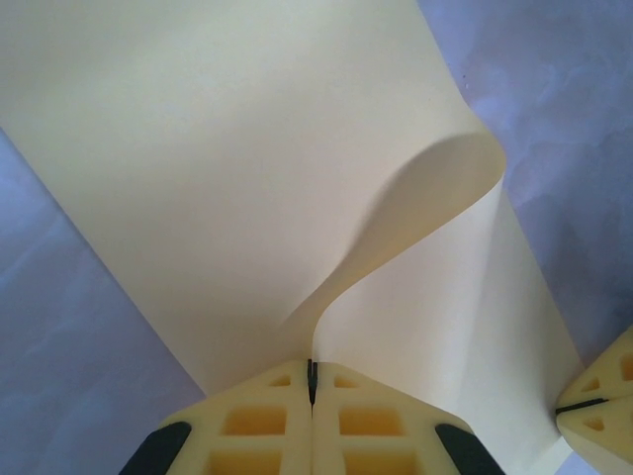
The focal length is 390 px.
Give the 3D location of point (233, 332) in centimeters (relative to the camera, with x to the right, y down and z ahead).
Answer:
(-1.8, 2.1, 9.0)

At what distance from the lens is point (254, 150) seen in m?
0.09

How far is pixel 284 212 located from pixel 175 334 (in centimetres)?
3.7

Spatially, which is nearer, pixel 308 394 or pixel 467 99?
pixel 308 394

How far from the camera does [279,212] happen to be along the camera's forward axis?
9.2 centimetres

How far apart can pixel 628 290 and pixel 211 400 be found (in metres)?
0.14

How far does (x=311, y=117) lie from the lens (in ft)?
0.31

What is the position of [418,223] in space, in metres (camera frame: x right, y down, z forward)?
(0.029, -0.005, 0.104)

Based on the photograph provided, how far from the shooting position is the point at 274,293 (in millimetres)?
92

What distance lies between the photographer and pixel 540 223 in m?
0.12

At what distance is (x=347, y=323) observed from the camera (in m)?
0.10

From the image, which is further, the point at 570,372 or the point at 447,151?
the point at 570,372

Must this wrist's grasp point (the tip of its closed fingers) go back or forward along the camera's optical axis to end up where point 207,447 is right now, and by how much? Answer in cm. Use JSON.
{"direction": "back", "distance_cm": 3.6}

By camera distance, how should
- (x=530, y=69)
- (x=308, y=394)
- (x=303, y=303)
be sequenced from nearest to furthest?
(x=308, y=394) → (x=303, y=303) → (x=530, y=69)

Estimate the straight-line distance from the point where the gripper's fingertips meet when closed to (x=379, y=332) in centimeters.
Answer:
2.1

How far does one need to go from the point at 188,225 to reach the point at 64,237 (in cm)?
2.4

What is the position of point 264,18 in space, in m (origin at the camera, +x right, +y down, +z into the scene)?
(-0.010, -0.051, 0.088)

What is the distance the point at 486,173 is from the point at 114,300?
0.10 meters

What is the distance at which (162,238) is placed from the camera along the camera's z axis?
8.4 centimetres

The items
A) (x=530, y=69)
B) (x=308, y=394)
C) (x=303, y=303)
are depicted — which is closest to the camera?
(x=308, y=394)

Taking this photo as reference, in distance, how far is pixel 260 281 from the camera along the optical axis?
91mm

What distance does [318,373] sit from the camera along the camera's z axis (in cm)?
8.3

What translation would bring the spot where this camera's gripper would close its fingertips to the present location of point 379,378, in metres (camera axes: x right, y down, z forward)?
(0.017, 0.002, 0.008)

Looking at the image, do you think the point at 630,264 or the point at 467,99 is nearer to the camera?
the point at 467,99

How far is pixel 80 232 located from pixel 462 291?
0.316 ft

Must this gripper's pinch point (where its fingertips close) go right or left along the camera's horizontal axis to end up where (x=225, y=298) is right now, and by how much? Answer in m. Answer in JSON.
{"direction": "left", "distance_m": 0.020}
